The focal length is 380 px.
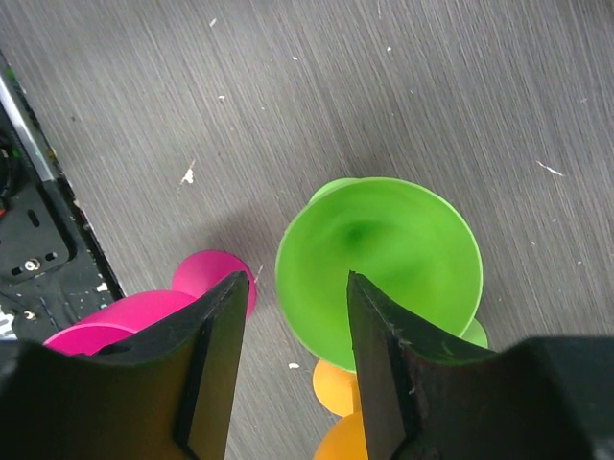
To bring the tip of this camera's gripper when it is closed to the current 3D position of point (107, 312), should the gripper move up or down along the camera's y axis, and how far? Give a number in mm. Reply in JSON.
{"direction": "down", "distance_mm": 19}

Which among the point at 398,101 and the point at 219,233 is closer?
the point at 398,101

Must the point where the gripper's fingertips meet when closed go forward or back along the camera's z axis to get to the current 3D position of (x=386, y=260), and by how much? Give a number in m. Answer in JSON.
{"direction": "forward", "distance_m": 0.073}

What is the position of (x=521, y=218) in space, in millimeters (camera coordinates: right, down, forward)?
(180, -13, 307)

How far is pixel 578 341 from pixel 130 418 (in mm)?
57

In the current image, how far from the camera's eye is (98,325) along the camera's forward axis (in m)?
0.17

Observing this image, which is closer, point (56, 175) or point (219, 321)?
point (219, 321)

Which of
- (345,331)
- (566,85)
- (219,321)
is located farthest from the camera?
(566,85)

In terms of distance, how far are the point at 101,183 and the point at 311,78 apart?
0.647 feet

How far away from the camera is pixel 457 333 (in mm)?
155

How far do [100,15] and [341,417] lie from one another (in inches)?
15.71

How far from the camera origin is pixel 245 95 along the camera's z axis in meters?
0.30

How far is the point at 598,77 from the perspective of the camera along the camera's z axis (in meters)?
0.28

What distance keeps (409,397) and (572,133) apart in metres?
0.32

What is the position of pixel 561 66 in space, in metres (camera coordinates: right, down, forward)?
(0.199, -0.128, 0.285)

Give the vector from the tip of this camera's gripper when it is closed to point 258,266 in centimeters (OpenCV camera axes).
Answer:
(-3.5, 1.0, 17.6)

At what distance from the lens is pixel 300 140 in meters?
0.30

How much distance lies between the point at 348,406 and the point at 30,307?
0.30 meters

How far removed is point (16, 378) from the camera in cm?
3.4

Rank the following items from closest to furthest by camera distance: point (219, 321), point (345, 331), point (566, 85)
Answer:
point (219, 321) < point (345, 331) < point (566, 85)

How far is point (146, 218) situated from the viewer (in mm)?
323

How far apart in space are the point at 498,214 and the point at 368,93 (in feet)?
0.47

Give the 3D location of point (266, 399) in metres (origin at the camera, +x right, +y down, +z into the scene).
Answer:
(-0.033, 0.153, 0.347)

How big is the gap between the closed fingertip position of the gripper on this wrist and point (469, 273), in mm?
73

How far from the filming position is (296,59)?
0.29 metres

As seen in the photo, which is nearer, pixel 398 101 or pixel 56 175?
pixel 398 101

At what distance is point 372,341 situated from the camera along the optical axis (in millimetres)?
92
